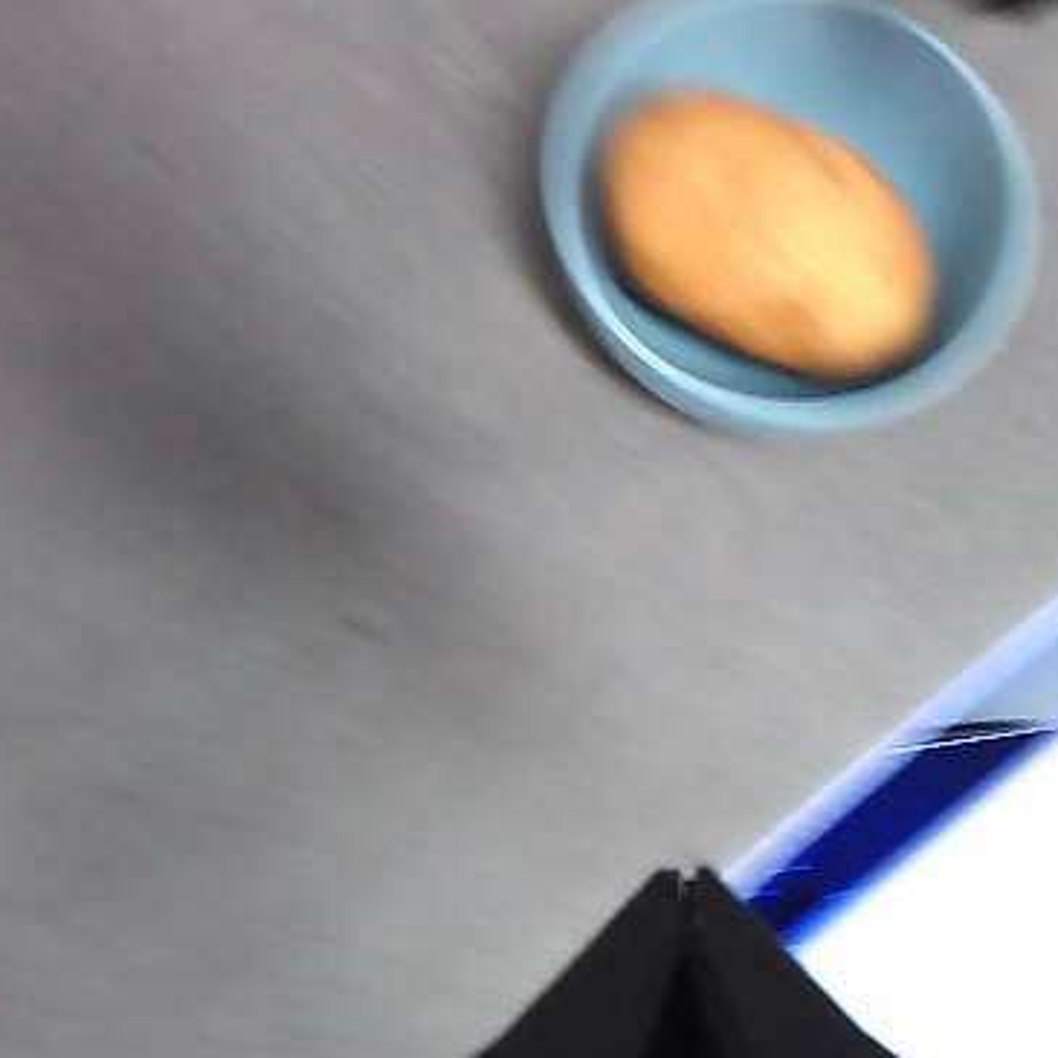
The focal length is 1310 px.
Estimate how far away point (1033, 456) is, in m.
0.385
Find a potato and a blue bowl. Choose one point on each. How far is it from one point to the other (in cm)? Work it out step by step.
Potato: at (755, 224), depth: about 33.2 cm
Blue bowl: at (813, 50), depth: about 35.7 cm
Gap in the image plane: about 5.7 cm
Depth gap = 35.7 - 33.2 = 2.5 cm
Distance = sqrt(gap in the image plane^2 + depth gap^2) = sqrt(5.7^2 + 2.5^2) = 6.2 cm
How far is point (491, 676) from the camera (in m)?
0.355
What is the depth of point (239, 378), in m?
0.366
